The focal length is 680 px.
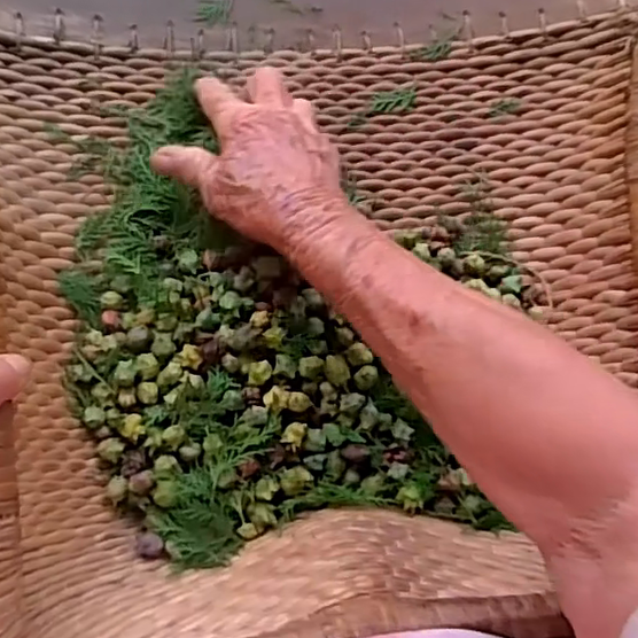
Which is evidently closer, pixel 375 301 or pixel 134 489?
pixel 375 301

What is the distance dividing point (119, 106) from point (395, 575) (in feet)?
1.09

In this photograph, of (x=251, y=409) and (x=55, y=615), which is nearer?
(x=55, y=615)

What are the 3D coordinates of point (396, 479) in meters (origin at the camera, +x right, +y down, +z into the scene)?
(0.047, 0.099, 0.431)

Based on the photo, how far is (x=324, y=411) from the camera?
0.43 metres

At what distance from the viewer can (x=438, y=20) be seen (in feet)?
1.57

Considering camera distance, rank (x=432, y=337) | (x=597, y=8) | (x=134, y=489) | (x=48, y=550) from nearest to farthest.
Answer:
(x=432, y=337) < (x=48, y=550) < (x=134, y=489) < (x=597, y=8)

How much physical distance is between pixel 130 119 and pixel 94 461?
21.8cm

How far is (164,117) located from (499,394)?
0.928ft

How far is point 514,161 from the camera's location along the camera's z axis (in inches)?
18.89

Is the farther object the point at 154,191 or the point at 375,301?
the point at 154,191

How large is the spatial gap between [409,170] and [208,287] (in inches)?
6.37

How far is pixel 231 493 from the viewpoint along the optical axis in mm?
411

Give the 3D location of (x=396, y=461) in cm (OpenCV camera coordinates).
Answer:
(4.7, 8.8, 43.2)

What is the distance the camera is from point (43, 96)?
41.4cm

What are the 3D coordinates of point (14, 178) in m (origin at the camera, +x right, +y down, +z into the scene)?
(-0.184, -0.085, 0.399)

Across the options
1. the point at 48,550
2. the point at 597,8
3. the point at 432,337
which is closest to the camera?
the point at 432,337

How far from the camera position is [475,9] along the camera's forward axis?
47.5 centimetres

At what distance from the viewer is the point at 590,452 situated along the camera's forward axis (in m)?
0.27

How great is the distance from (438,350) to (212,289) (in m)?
0.17

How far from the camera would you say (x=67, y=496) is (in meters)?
0.38

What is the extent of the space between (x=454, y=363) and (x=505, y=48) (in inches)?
10.67

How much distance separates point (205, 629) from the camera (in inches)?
14.51
